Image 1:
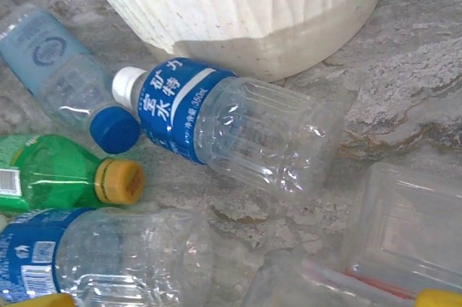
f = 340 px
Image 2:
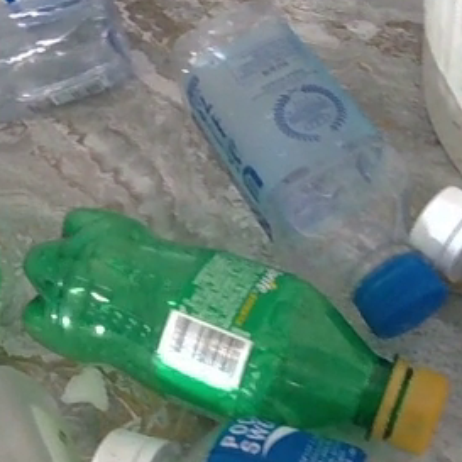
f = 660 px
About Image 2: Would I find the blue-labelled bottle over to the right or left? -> Right
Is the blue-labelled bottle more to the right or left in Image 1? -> Left
